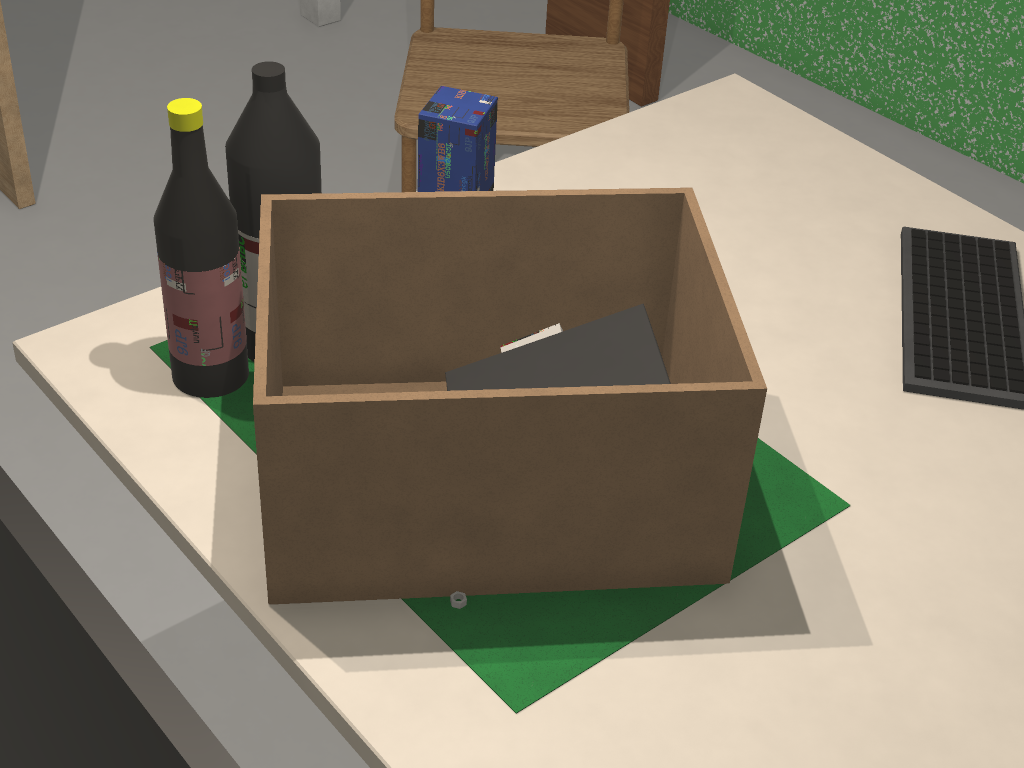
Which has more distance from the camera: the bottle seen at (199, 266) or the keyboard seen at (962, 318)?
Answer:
the keyboard
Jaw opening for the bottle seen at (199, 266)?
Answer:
0.07 meters
